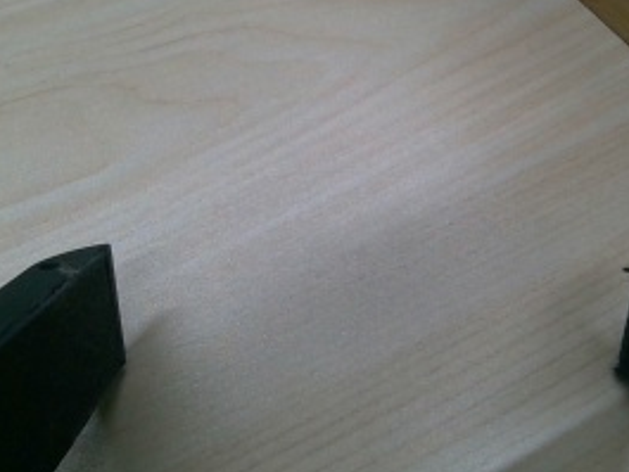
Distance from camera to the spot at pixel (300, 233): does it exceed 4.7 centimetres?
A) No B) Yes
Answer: B
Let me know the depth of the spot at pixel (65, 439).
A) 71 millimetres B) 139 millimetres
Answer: A
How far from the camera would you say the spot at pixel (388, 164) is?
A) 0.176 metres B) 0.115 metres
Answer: B
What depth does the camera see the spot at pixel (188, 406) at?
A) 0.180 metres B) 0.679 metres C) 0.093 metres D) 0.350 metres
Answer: C
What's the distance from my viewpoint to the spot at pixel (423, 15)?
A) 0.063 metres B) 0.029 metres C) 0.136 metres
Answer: C
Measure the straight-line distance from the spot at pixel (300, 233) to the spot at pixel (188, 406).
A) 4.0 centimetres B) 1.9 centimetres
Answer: A
